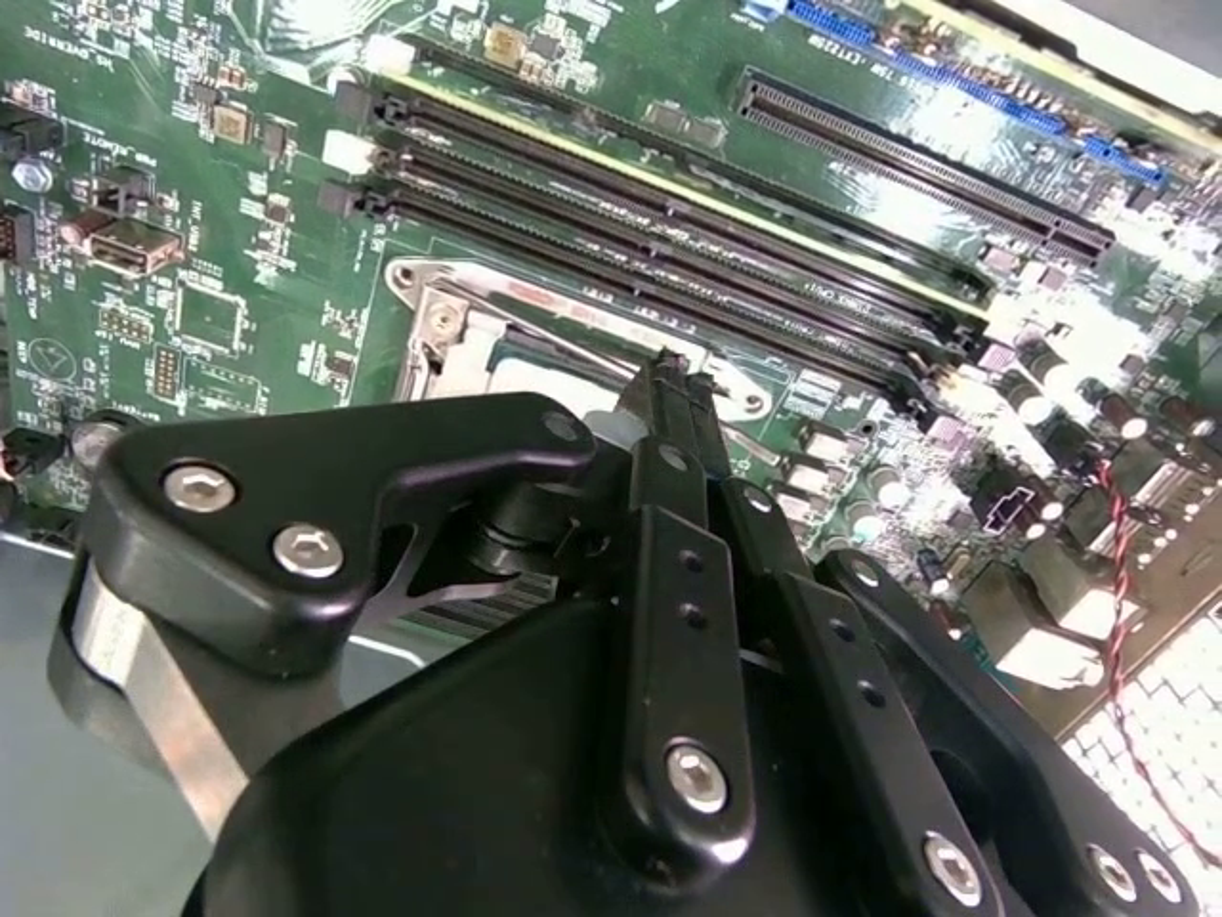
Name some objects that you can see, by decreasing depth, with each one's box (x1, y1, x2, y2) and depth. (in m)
1. red twisted wire: [1098, 462, 1222, 869]; 0.181 m
2. green motherboard: [0, 0, 1222, 598]; 0.177 m

